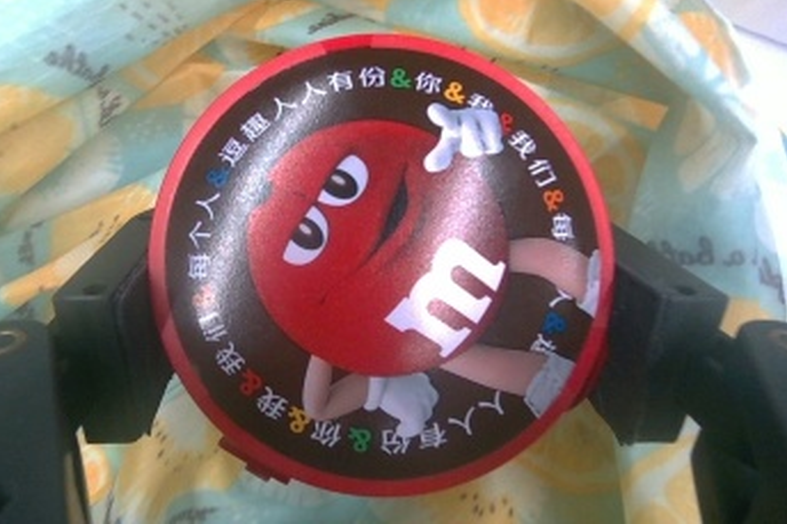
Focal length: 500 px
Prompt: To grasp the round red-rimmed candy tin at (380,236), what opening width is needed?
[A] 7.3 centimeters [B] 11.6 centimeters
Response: [A]

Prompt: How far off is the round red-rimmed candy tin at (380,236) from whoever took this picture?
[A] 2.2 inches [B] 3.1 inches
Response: [B]

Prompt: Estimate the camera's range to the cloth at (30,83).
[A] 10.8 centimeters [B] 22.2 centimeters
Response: [A]

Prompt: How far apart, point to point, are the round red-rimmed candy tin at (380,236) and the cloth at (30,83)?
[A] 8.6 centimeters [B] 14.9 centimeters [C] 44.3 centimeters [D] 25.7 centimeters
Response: [A]

